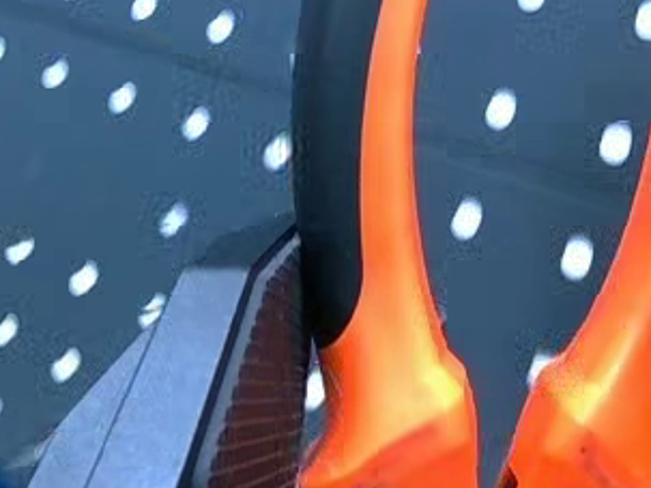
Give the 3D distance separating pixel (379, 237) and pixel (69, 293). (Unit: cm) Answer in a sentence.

In the real scene, pixel (379, 237) and pixel (69, 293) are separated by 12.7 cm, point to point.

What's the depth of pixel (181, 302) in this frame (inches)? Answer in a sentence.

Seen from the camera, pixel (181, 302) lies at a depth of 3.1 in.

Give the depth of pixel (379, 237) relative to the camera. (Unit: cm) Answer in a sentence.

Pixel (379, 237) appears at a camera distance of 8.5 cm.

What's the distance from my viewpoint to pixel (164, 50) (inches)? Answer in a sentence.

From where the picture was taken, pixel (164, 50) is about 7.5 in away.

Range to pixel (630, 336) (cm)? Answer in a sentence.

Looking through the camera, pixel (630, 336) is about 8.2 cm away.

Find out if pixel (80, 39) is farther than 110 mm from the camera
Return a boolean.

True

